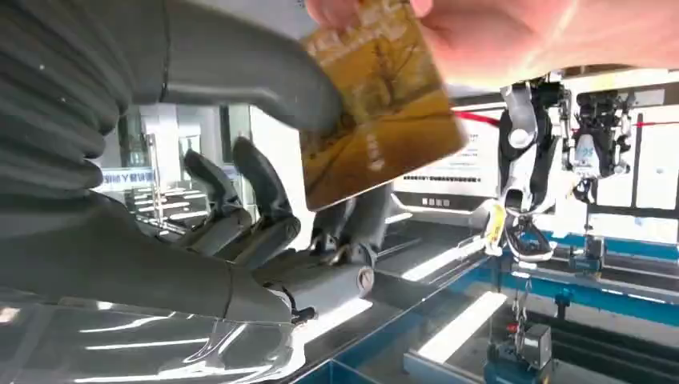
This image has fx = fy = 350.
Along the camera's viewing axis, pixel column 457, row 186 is 756 centimetres out.
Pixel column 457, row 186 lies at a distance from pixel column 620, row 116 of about 425 centimetres.
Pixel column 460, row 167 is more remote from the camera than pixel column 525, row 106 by 605 centimetres.
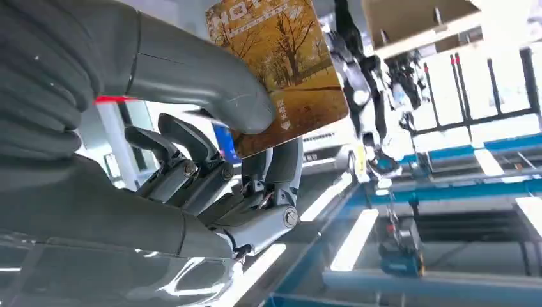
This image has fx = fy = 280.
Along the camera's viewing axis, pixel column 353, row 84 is 175 centimetres out.
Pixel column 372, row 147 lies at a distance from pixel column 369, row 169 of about 33 centimetres.
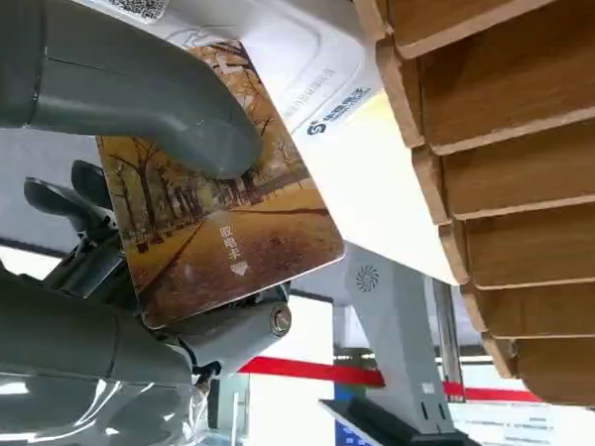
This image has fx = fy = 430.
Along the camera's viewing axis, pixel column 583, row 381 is 16 centimetres out.
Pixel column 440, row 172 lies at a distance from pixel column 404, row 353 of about 131 centimetres.
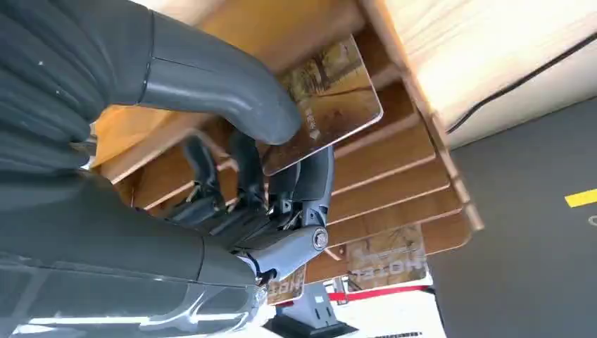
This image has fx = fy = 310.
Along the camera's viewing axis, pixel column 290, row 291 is 24 centimetres out.
